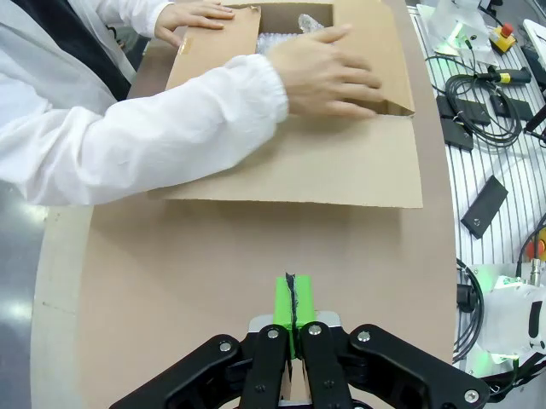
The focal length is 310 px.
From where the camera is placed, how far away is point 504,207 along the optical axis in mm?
568

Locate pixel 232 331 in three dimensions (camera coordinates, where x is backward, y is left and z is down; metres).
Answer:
(-0.404, 0.054, 0.172)

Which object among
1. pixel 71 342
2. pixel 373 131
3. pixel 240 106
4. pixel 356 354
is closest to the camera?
pixel 356 354

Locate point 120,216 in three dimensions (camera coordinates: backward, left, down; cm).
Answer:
(-46.7, 24.8, 1.5)

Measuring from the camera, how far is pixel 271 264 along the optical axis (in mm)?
430

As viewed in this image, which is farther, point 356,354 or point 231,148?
point 231,148

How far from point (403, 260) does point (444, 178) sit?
15.6cm

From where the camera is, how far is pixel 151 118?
288 mm

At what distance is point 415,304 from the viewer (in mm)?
396

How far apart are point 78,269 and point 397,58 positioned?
1629 mm

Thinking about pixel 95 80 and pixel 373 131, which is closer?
pixel 373 131

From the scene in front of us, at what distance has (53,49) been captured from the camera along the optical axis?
0.34 metres

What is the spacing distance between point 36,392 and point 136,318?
1.64 meters

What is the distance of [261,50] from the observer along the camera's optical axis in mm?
474

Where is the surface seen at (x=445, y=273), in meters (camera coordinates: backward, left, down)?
(-0.405, -0.260, 0.099)

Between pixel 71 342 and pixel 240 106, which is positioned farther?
pixel 71 342

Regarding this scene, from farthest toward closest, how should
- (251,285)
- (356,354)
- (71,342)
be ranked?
(71,342)
(251,285)
(356,354)

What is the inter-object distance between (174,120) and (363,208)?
29.3 centimetres

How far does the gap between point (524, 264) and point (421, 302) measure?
0.35m

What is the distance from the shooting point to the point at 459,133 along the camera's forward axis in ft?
2.02

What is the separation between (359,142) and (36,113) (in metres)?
0.41

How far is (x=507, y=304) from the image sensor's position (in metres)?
0.42

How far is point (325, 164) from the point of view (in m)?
0.36
